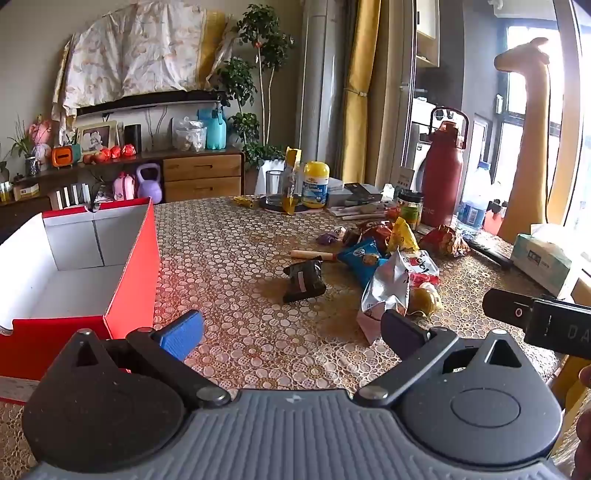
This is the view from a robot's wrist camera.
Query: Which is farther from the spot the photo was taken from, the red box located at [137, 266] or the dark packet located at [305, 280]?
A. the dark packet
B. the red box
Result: A. the dark packet
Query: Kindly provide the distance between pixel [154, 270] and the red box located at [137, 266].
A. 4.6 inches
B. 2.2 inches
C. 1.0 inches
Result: A. 4.6 inches
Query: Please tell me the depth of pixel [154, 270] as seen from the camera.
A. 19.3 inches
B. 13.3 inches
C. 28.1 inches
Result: B. 13.3 inches
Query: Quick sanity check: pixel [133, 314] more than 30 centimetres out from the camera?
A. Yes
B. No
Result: B. No
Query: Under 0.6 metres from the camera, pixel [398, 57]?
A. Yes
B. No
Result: B. No
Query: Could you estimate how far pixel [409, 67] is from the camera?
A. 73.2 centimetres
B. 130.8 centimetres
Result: B. 130.8 centimetres
